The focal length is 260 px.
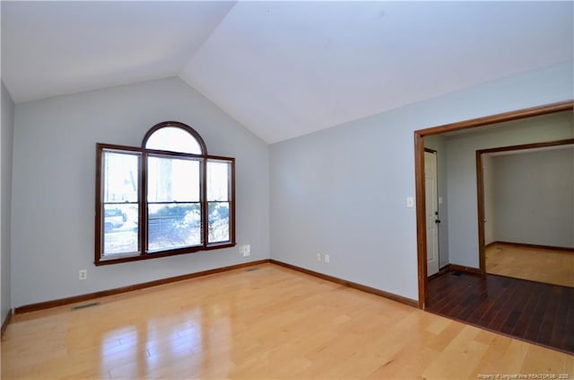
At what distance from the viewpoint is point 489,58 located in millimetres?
2285

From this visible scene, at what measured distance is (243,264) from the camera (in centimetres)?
489

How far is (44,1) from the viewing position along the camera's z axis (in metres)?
1.63

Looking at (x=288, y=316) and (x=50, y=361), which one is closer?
(x=50, y=361)

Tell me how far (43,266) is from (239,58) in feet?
11.6

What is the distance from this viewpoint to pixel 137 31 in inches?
94.9

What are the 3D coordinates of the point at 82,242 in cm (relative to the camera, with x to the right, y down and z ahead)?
(-269, 69, 336)

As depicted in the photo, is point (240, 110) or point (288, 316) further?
point (240, 110)

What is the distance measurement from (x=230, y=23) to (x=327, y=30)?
3.58ft

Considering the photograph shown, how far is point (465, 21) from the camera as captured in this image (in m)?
2.03

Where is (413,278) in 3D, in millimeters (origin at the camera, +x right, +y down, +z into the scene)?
(1531, 1071, 3078)

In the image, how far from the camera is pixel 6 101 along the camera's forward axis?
2650mm

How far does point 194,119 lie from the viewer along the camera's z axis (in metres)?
4.38

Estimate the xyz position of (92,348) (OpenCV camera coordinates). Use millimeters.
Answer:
(-1734, 1410, 2279)

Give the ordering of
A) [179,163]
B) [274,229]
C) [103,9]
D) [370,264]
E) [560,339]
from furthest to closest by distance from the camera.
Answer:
[274,229], [179,163], [370,264], [560,339], [103,9]

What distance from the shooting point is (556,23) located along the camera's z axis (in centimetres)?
189

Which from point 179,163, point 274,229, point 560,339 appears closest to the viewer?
point 560,339

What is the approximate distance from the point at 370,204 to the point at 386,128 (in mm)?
1029

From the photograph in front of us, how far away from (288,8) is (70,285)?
13.5 feet

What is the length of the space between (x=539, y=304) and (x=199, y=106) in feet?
18.2

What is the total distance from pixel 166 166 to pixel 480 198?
5333 millimetres

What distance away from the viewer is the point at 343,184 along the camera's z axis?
12.8ft

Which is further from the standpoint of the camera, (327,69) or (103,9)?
(327,69)
